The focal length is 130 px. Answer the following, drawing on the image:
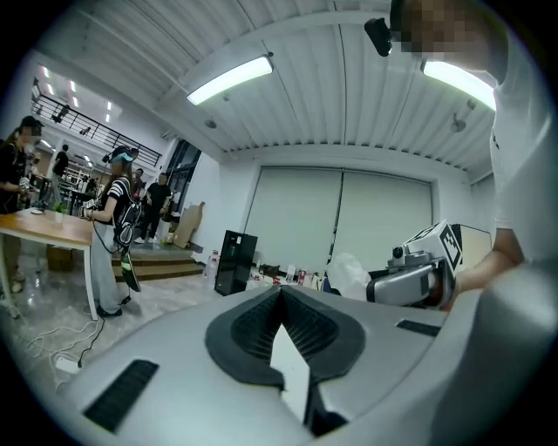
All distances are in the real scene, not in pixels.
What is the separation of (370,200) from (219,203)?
3.227 metres

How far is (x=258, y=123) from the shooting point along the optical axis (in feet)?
6.496

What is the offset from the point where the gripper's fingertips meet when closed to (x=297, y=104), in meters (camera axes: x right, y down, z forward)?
(0.249, -1.696, 1.357)

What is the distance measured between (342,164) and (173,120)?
3.337 meters

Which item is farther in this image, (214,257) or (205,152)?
(205,152)

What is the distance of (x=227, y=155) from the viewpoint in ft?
10.315

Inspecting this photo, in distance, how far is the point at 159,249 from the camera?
7.448ft

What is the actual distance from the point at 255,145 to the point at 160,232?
134.60 inches

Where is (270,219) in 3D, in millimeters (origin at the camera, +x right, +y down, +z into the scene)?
(-173, -36, 2665)

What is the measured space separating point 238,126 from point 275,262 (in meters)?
2.708

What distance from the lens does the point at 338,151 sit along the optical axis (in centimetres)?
209.6

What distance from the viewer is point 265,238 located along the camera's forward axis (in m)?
2.633

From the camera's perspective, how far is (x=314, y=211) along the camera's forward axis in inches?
94.46

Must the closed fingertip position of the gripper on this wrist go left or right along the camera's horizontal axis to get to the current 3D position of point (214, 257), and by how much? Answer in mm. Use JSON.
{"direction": "left", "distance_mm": 1161}

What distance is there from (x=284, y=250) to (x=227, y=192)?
189.1 cm

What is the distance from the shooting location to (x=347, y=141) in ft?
6.404

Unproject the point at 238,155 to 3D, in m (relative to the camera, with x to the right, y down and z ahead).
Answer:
(-1.002, -1.633, 2.971)

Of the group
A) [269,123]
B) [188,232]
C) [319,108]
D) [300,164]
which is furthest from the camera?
[188,232]

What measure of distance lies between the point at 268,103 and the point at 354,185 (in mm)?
1986

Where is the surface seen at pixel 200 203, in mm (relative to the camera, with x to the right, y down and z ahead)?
(-2162, -502, 3277)

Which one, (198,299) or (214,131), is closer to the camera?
(198,299)

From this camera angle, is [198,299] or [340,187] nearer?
[198,299]

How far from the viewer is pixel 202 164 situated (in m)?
3.638

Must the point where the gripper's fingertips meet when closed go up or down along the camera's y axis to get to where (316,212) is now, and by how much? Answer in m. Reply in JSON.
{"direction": "up", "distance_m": 0.231}

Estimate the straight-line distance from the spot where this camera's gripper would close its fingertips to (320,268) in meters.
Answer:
2.350

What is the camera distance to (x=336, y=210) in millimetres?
2257

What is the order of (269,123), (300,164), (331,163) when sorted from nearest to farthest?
1. (269,123)
2. (331,163)
3. (300,164)
